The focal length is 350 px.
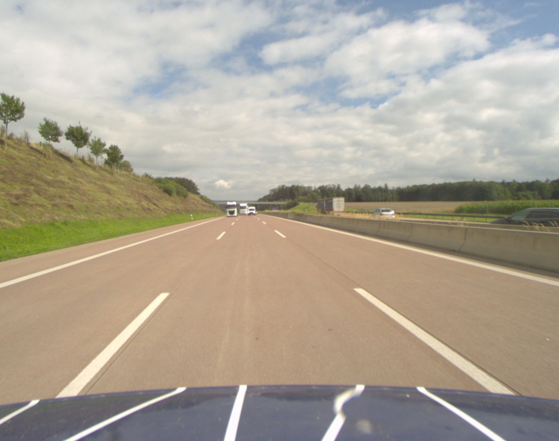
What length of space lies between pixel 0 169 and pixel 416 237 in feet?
99.3

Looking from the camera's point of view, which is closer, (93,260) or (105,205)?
(93,260)

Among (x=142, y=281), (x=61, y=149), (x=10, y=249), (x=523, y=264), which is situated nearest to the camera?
(x=142, y=281)

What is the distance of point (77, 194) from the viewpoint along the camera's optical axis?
32.9m

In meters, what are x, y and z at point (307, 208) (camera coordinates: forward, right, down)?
(44.21, 3.25, -1.58)

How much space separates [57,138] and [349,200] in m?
55.1

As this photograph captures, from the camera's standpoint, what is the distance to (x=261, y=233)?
73.6 feet

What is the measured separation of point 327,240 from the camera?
17.1m

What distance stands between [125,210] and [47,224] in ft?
60.6

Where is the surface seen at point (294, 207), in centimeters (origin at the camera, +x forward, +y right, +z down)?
(5498, 195, -203)

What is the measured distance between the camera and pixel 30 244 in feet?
54.7

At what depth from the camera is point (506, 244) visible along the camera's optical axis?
31.8ft

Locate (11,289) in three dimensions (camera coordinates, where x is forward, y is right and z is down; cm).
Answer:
(758, -637, 163)

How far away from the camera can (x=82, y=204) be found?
3075cm

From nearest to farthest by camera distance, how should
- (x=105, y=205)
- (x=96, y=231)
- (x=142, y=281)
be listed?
(x=142, y=281)
(x=96, y=231)
(x=105, y=205)

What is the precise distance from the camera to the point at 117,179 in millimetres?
56943

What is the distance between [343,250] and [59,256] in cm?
1095

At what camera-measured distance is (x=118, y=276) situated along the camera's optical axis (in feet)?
28.4

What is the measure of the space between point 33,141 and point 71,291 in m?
44.8

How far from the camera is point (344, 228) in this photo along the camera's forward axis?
79.7 feet

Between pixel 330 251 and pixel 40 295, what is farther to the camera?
pixel 330 251

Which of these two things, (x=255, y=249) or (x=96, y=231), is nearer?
(x=255, y=249)

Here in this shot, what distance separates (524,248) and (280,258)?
6350 millimetres
